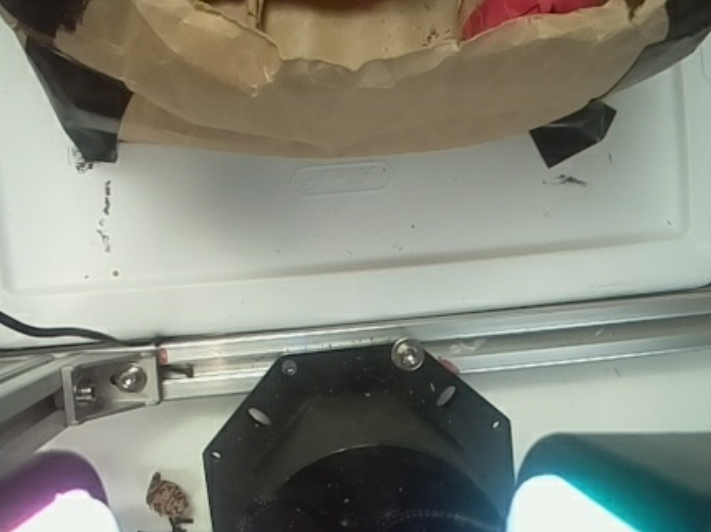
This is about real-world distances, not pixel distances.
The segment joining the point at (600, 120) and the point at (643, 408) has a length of 154 mm.
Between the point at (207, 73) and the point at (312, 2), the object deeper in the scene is the point at (312, 2).
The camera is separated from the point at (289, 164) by 287 mm.
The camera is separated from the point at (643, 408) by 300 mm.
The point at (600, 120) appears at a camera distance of 293 mm.
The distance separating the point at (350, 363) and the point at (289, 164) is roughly 108 mm.
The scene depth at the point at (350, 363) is 279 mm.
